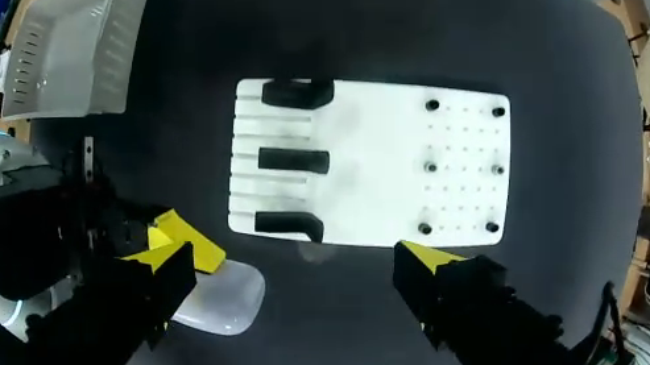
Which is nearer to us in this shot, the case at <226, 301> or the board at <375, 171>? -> The case
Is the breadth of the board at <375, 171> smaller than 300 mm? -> Yes
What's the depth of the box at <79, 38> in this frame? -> 34.0 cm
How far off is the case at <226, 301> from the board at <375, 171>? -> 19.0 cm
